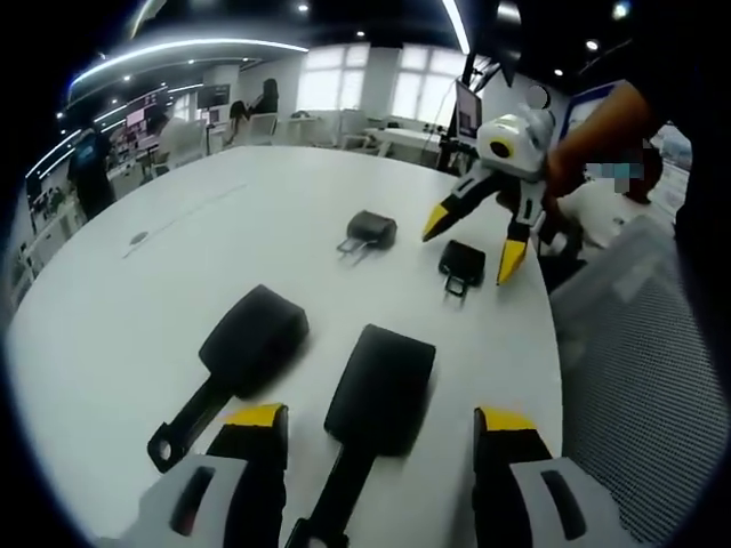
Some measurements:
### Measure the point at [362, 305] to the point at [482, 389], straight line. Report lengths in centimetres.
Around 12.8 cm.

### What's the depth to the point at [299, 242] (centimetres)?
Around 28.3 cm.

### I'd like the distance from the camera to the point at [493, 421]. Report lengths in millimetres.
Around 92 mm.

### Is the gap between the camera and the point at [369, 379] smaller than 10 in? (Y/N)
Y.

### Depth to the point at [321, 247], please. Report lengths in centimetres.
Around 28.0 cm.

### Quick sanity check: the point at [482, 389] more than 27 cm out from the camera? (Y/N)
N.

